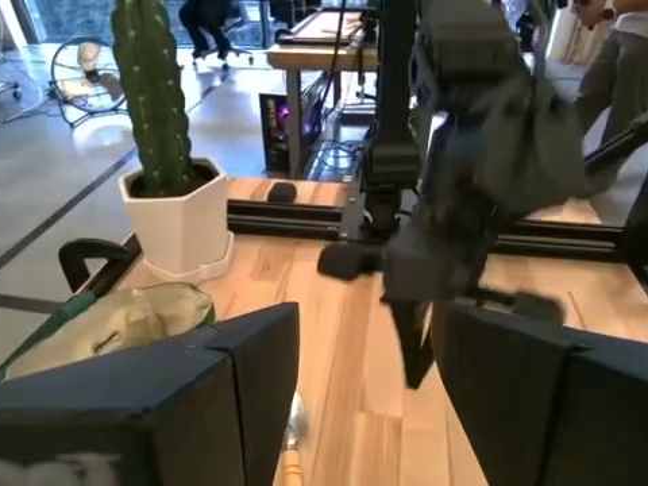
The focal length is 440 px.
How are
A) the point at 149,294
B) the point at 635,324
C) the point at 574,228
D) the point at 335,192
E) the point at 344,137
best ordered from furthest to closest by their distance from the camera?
the point at 344,137 > the point at 335,192 > the point at 574,228 > the point at 635,324 > the point at 149,294

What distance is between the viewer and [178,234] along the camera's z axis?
55.5 cm

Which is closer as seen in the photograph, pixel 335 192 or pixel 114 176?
pixel 335 192

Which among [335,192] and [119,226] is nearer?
[335,192]

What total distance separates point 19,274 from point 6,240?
34.9 cm

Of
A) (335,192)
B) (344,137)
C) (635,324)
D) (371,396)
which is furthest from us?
(344,137)

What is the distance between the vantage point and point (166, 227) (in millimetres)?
550

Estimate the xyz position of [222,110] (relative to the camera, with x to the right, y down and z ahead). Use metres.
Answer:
(-0.825, -1.076, 3.554)

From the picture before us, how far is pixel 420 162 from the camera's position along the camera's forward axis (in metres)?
0.625

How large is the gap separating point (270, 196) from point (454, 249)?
0.528 meters

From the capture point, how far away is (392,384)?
0.474m

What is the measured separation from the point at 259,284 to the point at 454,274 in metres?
0.379

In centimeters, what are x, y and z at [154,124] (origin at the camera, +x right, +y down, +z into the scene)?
(-19.7, -13.7, 51.0)

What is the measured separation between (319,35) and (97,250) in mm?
1649

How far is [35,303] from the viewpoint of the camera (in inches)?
71.99

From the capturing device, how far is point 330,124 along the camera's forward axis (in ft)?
9.261

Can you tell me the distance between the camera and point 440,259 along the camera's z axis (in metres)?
0.280

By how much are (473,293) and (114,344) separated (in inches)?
11.95

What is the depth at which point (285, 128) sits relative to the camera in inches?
101.08

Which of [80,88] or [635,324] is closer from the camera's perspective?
[635,324]

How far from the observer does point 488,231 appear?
0.292 meters

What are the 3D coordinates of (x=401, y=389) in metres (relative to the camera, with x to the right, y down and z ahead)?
(0.084, 0.158, 0.469)

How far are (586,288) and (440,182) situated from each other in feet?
1.380
